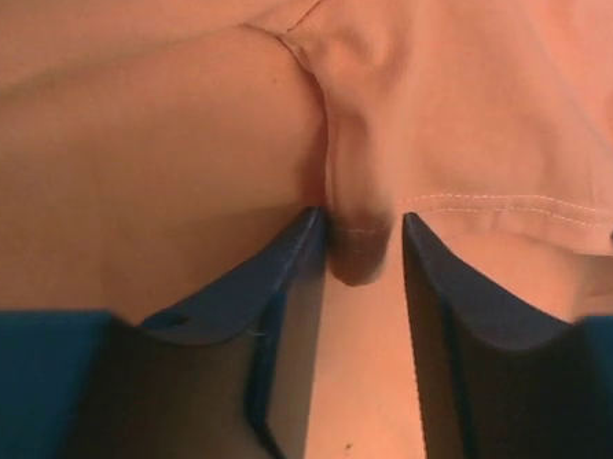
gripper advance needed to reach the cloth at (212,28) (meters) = 0.015
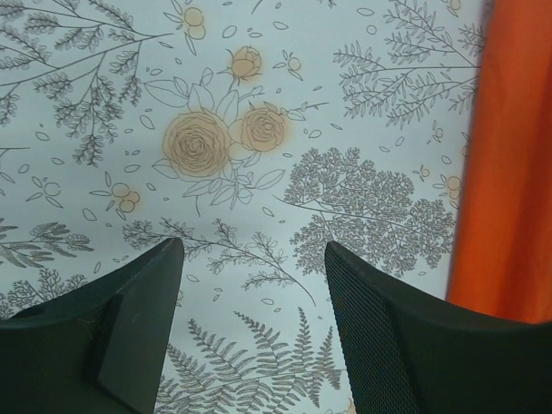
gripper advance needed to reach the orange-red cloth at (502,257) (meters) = 0.053
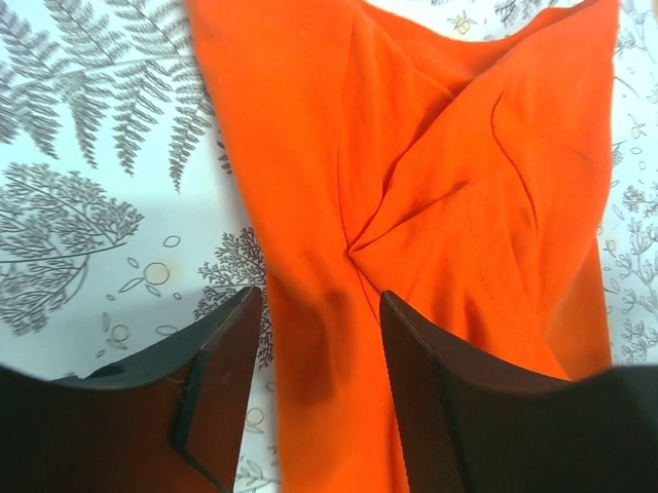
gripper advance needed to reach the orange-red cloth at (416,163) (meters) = 0.066
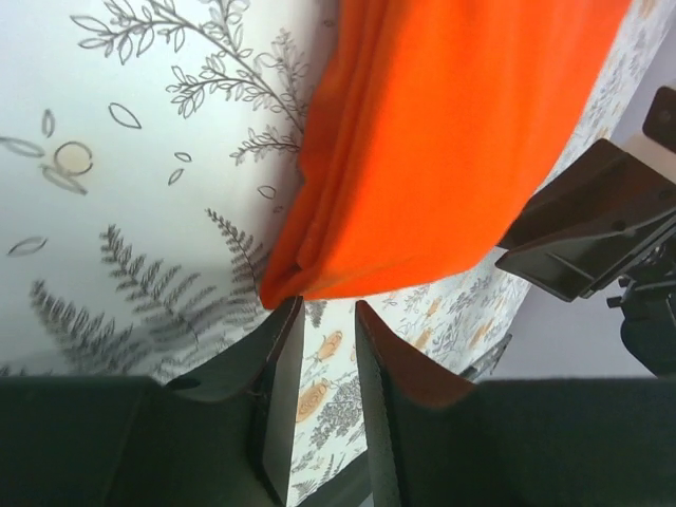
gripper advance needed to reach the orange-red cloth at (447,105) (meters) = 0.042
